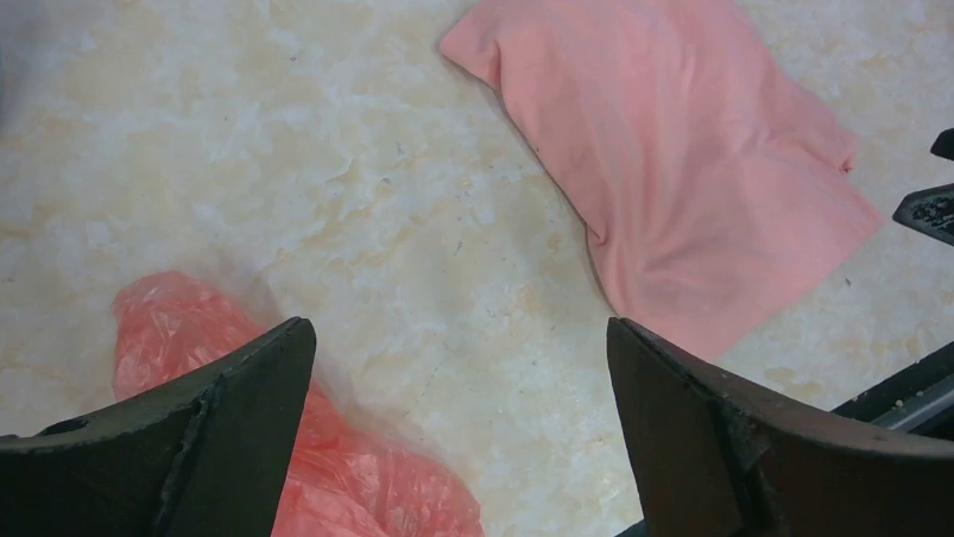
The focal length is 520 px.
Looking at the image, how far left or right of the fingertips is the trash bag near (x=374, y=498)?
A: 4.7 centimeters to the left
B: 4.7 centimeters to the right
A
